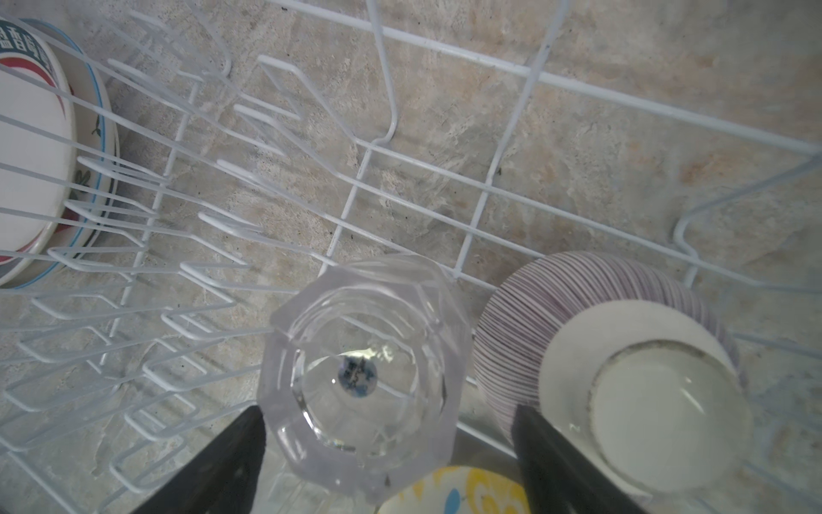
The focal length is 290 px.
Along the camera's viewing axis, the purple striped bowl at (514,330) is 13.4 cm out.
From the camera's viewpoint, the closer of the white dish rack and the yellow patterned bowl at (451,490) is the yellow patterned bowl.
